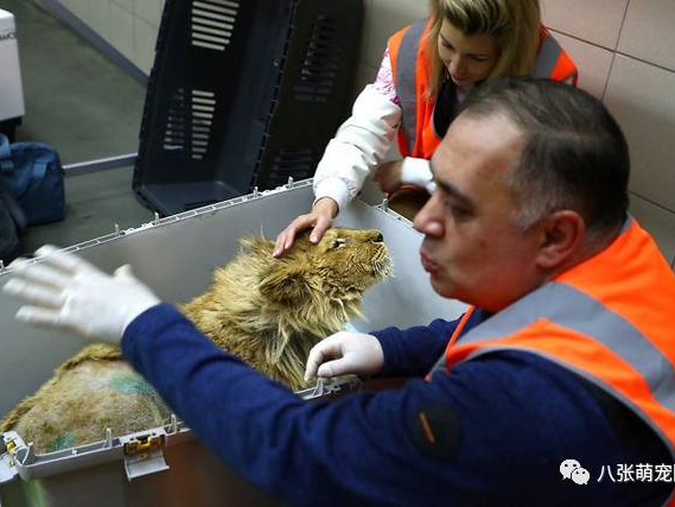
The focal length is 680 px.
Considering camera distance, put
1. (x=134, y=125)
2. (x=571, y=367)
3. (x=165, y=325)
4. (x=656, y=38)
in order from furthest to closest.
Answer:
1. (x=134, y=125)
2. (x=656, y=38)
3. (x=165, y=325)
4. (x=571, y=367)

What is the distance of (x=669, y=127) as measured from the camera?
1.75 m

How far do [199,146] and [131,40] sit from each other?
1604 millimetres

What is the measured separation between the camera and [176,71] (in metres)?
2.73

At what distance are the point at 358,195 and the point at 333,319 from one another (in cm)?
50

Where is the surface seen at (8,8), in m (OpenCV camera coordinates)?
(-2.36, -1.76, 4.90)

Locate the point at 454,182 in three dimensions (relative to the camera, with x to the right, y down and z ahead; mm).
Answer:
(136, -83, 792)

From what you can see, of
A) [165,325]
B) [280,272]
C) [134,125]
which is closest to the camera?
[165,325]

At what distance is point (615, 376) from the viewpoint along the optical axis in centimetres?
71

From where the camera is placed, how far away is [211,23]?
2.77m

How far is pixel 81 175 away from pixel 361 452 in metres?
2.64

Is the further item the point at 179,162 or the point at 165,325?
the point at 179,162

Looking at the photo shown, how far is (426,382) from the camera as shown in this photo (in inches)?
30.3

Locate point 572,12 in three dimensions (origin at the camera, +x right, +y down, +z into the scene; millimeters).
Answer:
(659, -676, 1915)

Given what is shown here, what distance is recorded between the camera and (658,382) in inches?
29.5

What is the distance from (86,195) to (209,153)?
1.85 ft

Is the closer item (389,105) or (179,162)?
(389,105)

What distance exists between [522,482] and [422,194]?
3.89 ft

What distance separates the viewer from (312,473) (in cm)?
75

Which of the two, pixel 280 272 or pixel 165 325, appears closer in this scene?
pixel 165 325

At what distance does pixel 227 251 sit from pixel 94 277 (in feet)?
2.42

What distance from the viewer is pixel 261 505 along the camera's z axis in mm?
1237

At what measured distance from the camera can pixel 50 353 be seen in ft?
4.91
